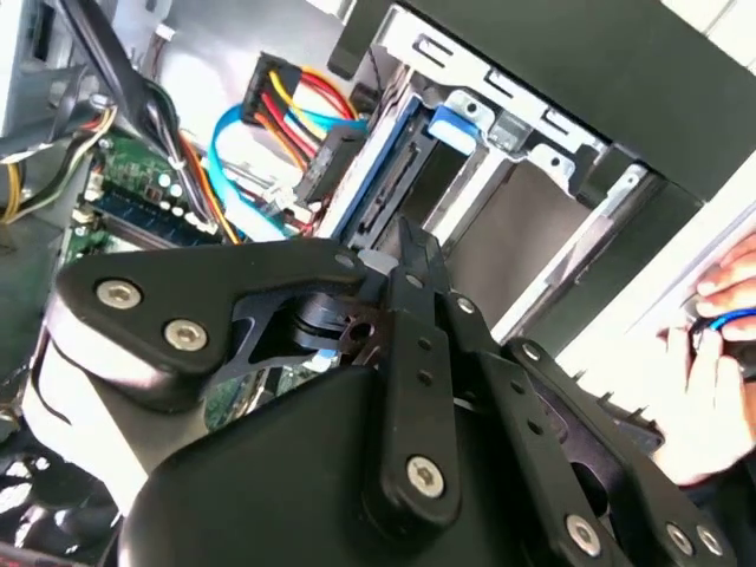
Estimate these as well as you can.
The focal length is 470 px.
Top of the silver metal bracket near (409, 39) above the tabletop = 17 centimetres
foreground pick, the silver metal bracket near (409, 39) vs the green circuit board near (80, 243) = the silver metal bracket
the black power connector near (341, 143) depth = 13 centimetres
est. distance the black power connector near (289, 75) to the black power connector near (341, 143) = 5 centimetres
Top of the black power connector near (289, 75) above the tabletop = 15 centimetres
